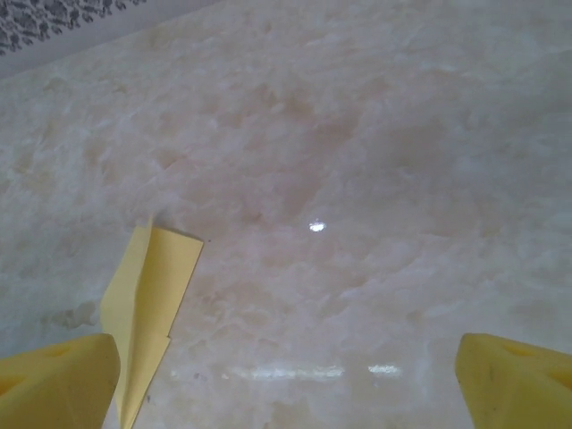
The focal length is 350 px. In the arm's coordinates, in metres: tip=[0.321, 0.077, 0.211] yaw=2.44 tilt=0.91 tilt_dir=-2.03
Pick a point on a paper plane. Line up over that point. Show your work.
Paper plane: pixel (147, 296)
Where the gripper would land: (362, 366)
Error right in the image ≈ -0.205 m
Error up in the image ≈ 0.066 m
Image right, in the arm's axes = (cos(yaw), sin(yaw)) = (cos(2.44), sin(2.44)) = (-0.764, 0.645)
Image up, in the arm's axes = (-sin(yaw), cos(yaw)) = (-0.645, -0.764)
Move = error right × image right + error up × image up = -0.205 × (-0.764, 0.645) + 0.066 × (-0.645, -0.764) = (0.114, -0.183) m
Target = tip + move = (0.321, 0.077) + (0.114, -0.183) = (0.435, -0.106) m
Distance to move = √(0.114² + (-0.183)²) = 0.216 m
Lined up already (within 0.02 m)? 0.216 ≥ 0.02, so no
